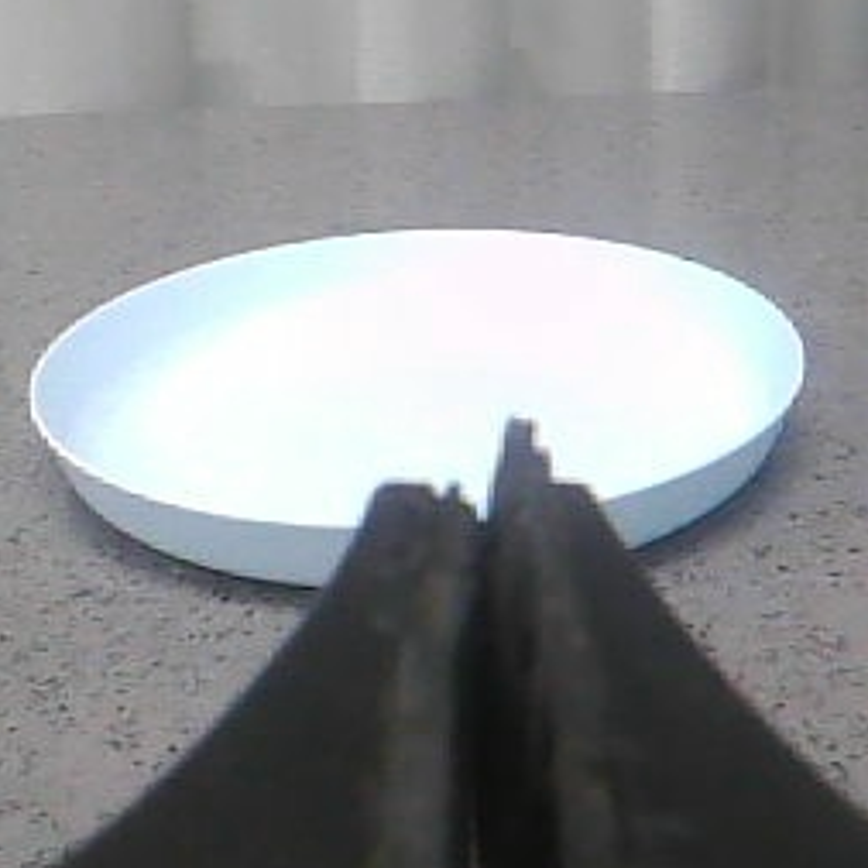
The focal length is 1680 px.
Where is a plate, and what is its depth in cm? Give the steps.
Location: (231, 406)
Endpoints: (50, 445), (802, 350)
Apparent size = √((802 - 50)² + (445 - 350)²) = 758 px
Physical size ≈ 17.6 cm
Depth = focal length · physical size / apparent size = 1680 · 17.6 / 758 = 39.0 cm
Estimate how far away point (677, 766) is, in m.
0.081
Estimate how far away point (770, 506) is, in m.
0.370
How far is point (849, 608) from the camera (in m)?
0.327
